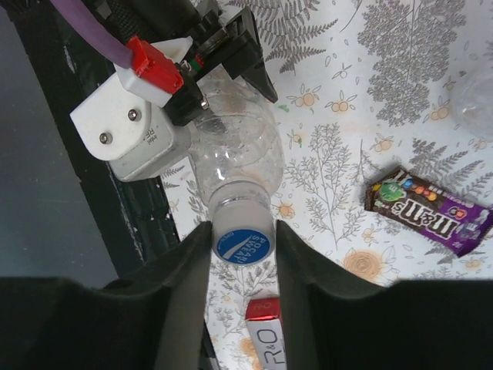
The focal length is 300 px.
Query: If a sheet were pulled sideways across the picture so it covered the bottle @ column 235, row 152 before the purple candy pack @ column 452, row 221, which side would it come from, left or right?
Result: Left
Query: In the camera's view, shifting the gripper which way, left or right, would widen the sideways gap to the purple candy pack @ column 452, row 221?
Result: Left
